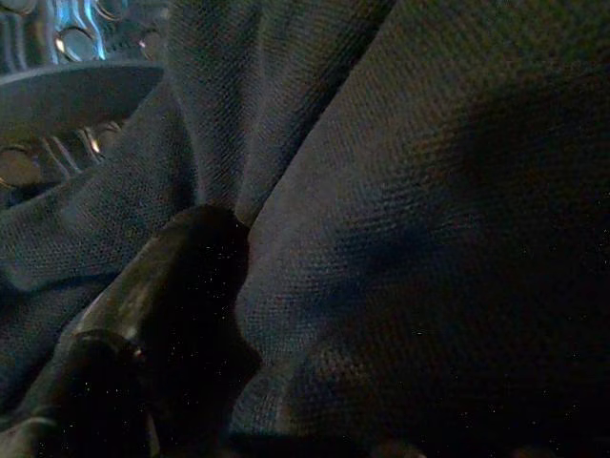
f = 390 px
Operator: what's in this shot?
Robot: A dark, folded woven or knit fabric fills most of a dim view, with a black gripper finger against it at lower left and shiny metal with round holes or dimples at upper left.
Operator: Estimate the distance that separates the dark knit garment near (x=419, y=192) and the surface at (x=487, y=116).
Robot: 1.3 cm.
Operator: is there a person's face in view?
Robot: No, no face visible
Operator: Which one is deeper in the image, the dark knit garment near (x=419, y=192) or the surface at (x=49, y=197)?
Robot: The surface at (x=49, y=197).
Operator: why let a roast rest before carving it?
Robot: Resting lets the juices settle so less runs out when you slice it.
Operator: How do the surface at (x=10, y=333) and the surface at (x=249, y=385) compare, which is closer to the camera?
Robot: The surface at (x=249, y=385).
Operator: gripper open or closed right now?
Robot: Can't tell for sure from this view
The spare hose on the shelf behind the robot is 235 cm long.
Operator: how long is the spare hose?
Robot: 235 cm
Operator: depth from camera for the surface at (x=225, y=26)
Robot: 7.5 cm.
